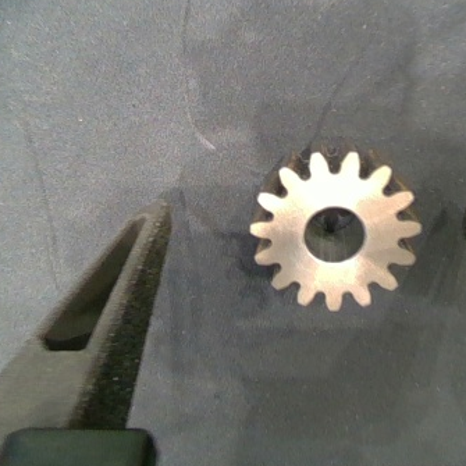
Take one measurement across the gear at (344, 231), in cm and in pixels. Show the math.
Actual size ≈ 4.2 cm
Edge pixels: (251, 231), (419, 231)
Apparent size = 419 − 251 = 168 px
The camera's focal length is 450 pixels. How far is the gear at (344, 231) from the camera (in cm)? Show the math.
Distance from the camera = focal length × actual size ÷ apparent size = 450 × 4.2 ÷ 168 = 11.2 cm
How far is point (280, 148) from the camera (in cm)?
13.2
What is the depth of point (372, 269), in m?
0.12
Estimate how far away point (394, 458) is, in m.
0.17
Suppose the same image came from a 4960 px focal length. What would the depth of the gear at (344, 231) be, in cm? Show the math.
Distance from the camera = focal length × actual size ÷ apparent size = 4960 × 4.2 ÷ 168 = 124.0 cm
